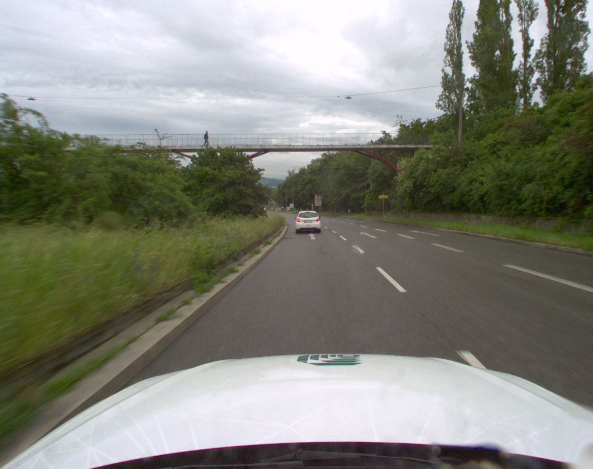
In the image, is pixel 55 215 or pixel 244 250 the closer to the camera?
pixel 55 215

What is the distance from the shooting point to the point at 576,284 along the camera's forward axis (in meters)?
7.08

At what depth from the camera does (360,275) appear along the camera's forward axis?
348 inches

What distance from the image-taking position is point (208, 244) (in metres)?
9.13

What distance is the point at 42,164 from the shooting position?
10412 mm

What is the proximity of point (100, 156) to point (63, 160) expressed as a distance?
0.93m

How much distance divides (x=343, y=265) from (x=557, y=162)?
1071cm

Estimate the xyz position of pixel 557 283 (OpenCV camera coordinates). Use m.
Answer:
(5.14, 0.95, 7.27)

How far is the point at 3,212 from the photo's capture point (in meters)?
10.4

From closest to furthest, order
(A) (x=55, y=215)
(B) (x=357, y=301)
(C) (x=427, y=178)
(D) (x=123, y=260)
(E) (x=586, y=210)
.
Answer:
1. (D) (x=123, y=260)
2. (B) (x=357, y=301)
3. (A) (x=55, y=215)
4. (E) (x=586, y=210)
5. (C) (x=427, y=178)

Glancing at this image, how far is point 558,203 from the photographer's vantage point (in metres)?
14.8

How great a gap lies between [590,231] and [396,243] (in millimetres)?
7062

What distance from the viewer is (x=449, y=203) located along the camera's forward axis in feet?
91.1

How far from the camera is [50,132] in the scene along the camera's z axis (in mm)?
10916

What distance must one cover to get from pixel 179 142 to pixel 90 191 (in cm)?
2891

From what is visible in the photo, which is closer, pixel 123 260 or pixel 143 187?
pixel 123 260

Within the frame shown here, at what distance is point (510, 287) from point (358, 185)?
62.9 m

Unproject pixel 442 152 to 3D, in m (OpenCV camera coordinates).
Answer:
(11.28, -6.24, 28.38)

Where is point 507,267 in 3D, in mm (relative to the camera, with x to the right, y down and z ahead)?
(5246, 813, 9246)

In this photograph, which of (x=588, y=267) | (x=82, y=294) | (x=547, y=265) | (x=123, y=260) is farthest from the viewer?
(x=547, y=265)

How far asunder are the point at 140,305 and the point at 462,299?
4931 mm

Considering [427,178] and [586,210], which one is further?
[427,178]

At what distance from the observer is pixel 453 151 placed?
2730cm
